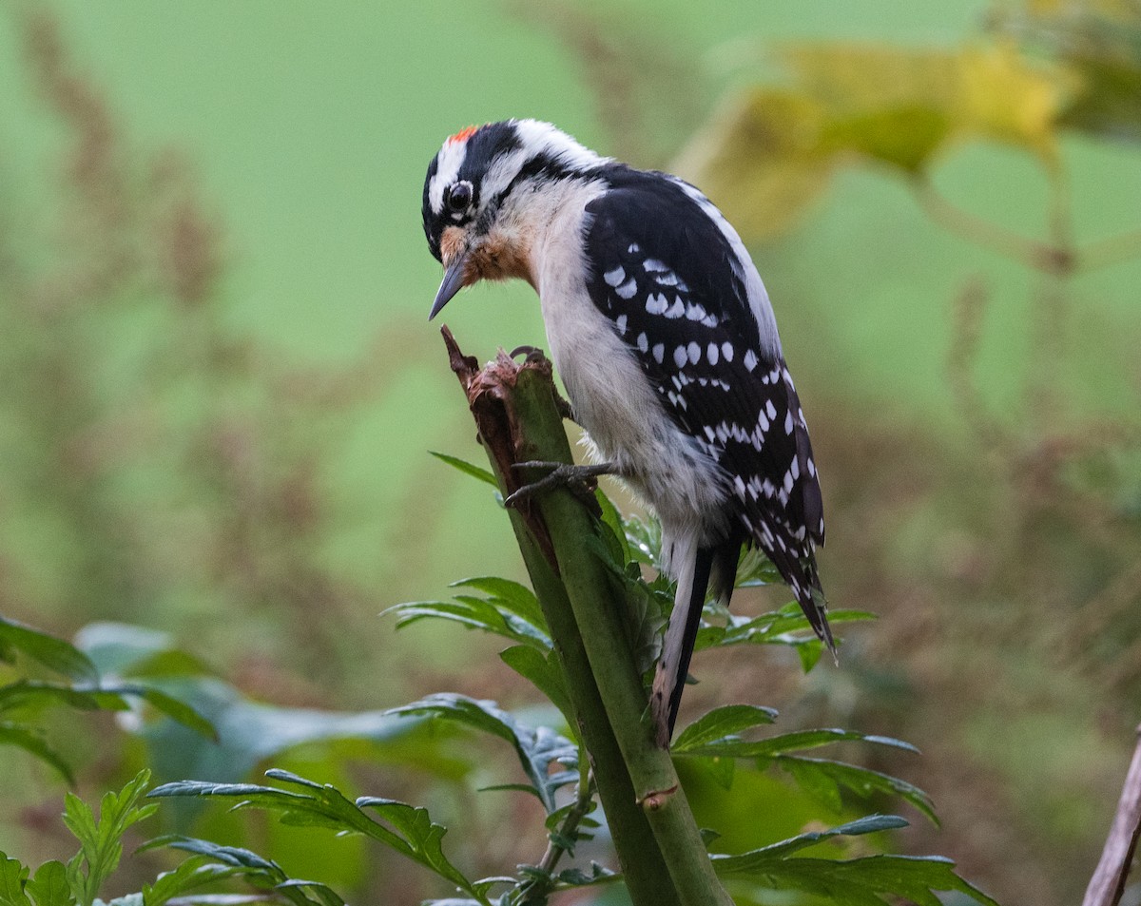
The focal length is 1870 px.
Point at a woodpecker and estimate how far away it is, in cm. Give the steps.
Position in the image: (647, 353)
Edges: (510, 120), (834, 654)
Span in the image = √((834 − 510)² + (654 − 120)²) = 625 px
Physical span ≈ 12.2 cm
Distance = focal length × physical span / span in the image = 1870 × 12.2 / 625 = 36.5 cm
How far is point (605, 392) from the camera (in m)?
0.36
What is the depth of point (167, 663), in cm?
33.4
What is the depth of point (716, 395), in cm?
35.5
